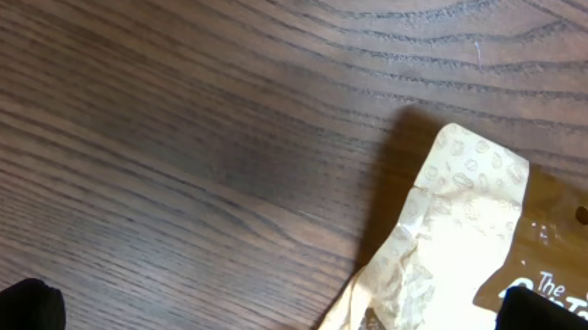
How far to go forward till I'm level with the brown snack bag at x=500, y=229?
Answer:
about 7.0 cm
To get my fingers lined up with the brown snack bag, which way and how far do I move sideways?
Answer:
right by 8.6 cm
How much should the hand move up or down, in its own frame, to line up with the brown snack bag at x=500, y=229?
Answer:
down by 3.2 cm
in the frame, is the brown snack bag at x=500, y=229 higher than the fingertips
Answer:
yes
